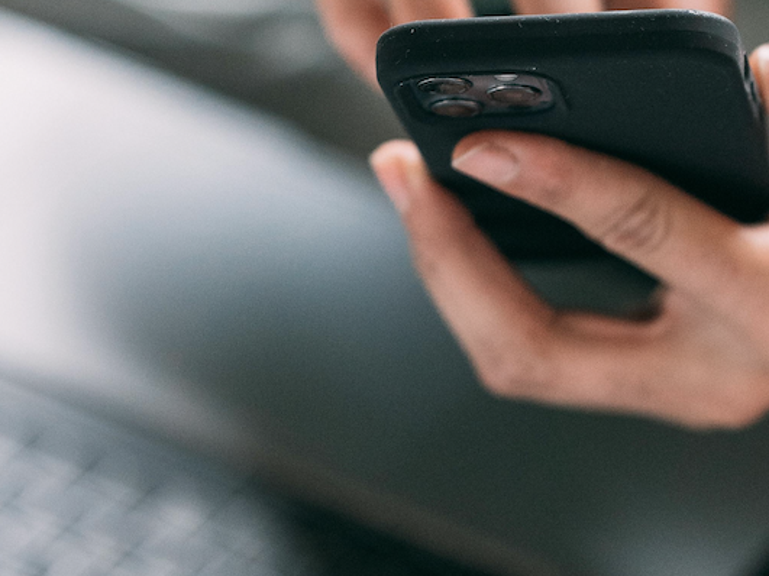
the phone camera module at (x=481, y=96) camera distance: 50 centimetres
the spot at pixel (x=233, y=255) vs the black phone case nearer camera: the black phone case
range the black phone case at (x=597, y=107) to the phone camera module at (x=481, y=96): 2 centimetres
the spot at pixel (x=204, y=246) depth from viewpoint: 69 centimetres
